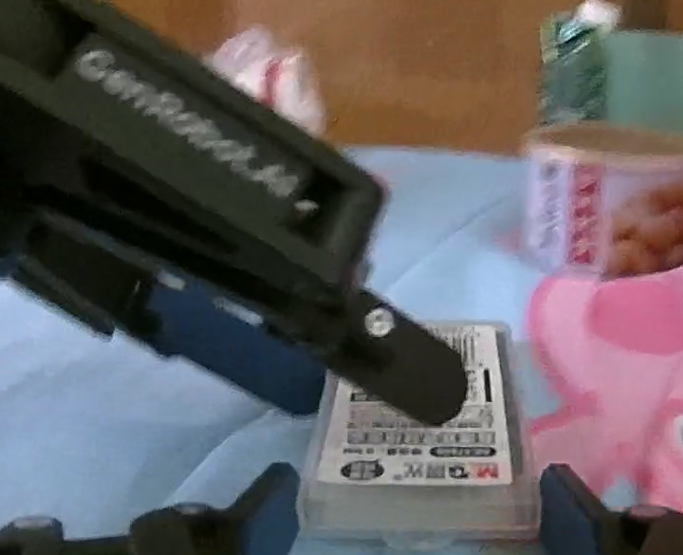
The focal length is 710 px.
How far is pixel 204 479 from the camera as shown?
0.599ft

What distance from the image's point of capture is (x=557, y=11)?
1.756 feet

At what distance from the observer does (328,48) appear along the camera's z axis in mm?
638

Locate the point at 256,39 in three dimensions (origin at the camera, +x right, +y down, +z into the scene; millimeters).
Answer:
(-81, -220, 629)

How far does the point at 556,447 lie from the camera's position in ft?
0.59

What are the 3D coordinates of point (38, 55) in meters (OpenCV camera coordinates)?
(-0.042, -0.031, 0.088)

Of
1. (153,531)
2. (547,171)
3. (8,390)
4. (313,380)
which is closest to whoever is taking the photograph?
(153,531)

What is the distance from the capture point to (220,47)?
636 millimetres

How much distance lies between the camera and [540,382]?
0.21m

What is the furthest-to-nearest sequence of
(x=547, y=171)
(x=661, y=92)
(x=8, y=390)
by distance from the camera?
(x=661, y=92), (x=547, y=171), (x=8, y=390)

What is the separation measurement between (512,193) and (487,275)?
0.15 m

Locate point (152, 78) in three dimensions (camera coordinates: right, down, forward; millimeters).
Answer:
(-27, -28, 94)

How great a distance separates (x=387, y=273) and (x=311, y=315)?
18.9cm

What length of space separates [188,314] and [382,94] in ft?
1.57

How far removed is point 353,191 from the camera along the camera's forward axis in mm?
106

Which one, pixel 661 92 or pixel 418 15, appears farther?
pixel 418 15

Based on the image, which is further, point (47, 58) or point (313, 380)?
point (313, 380)

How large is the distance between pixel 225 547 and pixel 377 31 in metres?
0.58

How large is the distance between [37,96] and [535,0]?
537 millimetres

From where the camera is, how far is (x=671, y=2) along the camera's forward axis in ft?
1.54

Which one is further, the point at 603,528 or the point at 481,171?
the point at 481,171

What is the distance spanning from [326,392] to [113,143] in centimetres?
9.3

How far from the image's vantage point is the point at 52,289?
0.559 ft
